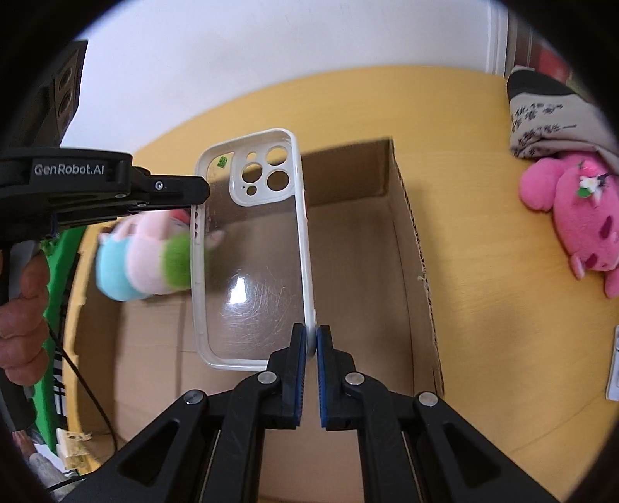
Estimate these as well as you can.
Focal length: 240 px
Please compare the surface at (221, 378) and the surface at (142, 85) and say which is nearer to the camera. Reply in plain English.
Should be the surface at (221, 378).
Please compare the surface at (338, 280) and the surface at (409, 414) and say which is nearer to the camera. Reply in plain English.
Should be the surface at (409, 414).
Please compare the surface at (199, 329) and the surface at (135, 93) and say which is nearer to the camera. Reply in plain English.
Should be the surface at (199, 329).
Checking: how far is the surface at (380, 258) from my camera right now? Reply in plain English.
Roughly 25.3 cm.
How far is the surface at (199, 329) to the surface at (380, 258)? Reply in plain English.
They're about 19.4 cm apart.
